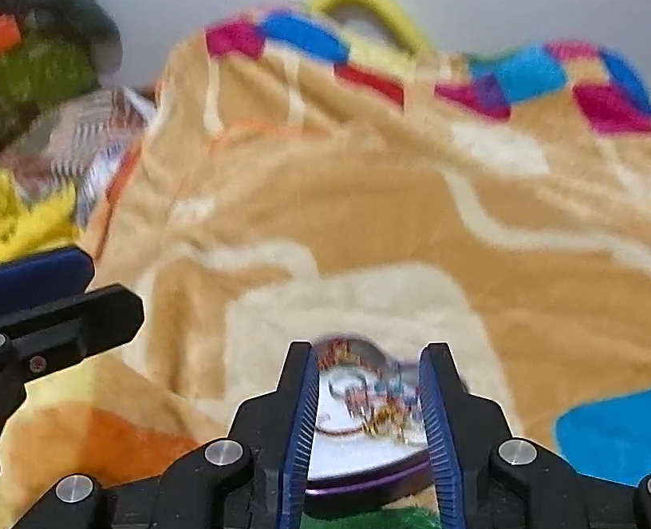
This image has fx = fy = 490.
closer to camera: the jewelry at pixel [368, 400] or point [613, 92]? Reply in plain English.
Between the jewelry at pixel [368, 400] and point [613, 92], the one more in the foreground is the jewelry at pixel [368, 400].

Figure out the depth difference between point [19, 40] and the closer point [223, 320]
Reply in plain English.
The depth of point [19, 40] exceeds that of point [223, 320] by 93.7 centimetres.

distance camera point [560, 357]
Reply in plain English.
The depth at point [560, 357] is 26.7 centimetres.

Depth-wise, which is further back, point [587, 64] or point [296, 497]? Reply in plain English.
Of point [587, 64] and point [296, 497], the more remote from the camera is point [587, 64].

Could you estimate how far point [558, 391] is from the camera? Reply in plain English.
The depth at point [558, 391] is 25.2 centimetres.

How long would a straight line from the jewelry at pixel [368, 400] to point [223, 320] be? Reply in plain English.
A straight line from the jewelry at pixel [368, 400] to point [223, 320] would be 12.3 centimetres long.

